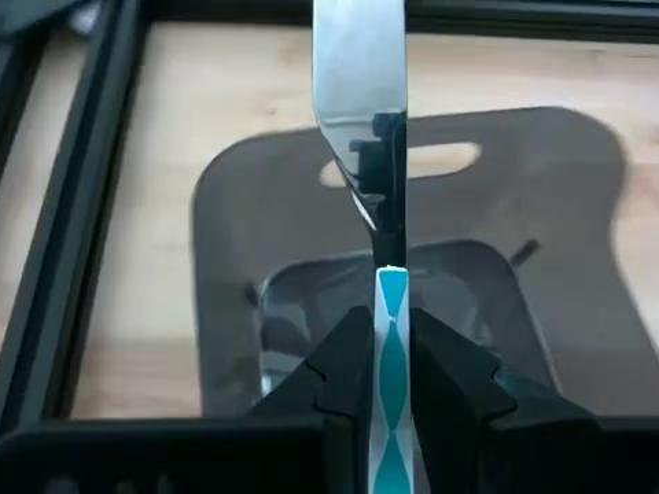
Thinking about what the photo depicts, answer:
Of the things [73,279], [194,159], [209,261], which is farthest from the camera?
[194,159]

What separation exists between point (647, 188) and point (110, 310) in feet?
0.93

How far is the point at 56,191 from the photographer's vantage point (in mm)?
205

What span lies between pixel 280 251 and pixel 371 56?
0.420ft

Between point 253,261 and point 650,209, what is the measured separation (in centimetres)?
21.2

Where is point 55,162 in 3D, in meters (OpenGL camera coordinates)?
(-0.128, 0.040, -0.212)

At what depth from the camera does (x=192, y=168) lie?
23.3 centimetres

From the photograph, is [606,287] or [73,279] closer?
[73,279]

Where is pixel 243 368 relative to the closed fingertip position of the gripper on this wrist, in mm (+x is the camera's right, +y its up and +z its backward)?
(-51, -32, -82)

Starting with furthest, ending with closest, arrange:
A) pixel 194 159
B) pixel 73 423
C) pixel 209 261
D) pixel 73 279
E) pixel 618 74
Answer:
pixel 618 74, pixel 194 159, pixel 209 261, pixel 73 279, pixel 73 423

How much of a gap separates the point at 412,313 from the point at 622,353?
0.512 ft

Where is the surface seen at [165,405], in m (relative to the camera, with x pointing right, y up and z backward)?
(-0.067, -0.065, -0.184)

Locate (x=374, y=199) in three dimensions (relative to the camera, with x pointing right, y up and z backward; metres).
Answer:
(0.010, 0.011, -0.100)

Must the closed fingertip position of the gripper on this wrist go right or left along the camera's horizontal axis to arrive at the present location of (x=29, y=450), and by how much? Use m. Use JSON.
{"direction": "left", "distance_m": 0.039}

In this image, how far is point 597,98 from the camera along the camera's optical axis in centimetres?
26.4

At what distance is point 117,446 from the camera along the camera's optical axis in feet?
0.12

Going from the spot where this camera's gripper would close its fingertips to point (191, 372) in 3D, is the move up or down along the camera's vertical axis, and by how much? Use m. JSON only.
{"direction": "down", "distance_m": 0.033}

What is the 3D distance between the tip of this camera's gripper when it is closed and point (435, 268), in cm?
11.1

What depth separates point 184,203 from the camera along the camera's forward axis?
22.4 cm

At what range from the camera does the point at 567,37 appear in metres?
0.28

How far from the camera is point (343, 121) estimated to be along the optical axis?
0.324 ft

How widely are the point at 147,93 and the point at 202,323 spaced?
0.455 ft

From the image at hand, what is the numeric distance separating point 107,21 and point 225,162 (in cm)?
10.5

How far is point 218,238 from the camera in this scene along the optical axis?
0.711ft

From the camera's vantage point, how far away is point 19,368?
17.5 cm

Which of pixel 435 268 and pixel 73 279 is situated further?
pixel 435 268
